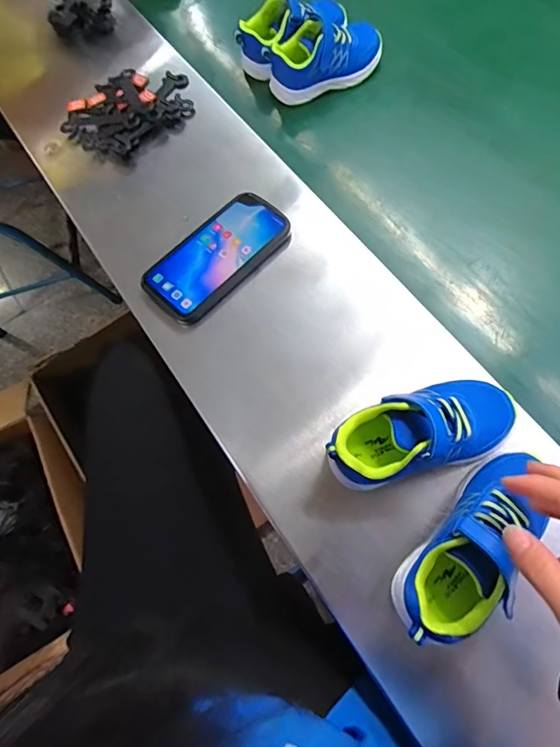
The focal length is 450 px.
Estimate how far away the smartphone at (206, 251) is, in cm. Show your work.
Opposite edges: (160, 307), (274, 207)
True span across the view ≈ 16.6 cm
Span in the image = √((274 - 160)² + (307 - 207)²) = 152 px
Distance from the camera = focal length × true span / span in the image = 450 × 16.6 / 152 = 49.1 cm
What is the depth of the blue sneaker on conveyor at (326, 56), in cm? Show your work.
Opposite edges: (269, 79), (382, 40)
True span across the view ≈ 16.3 cm
Span in the image = √((382 - 269)² + (79 - 40)²) = 120 px
Distance from the camera = focal length × true span / span in the image = 450 × 16.3 / 120 = 61.1 cm
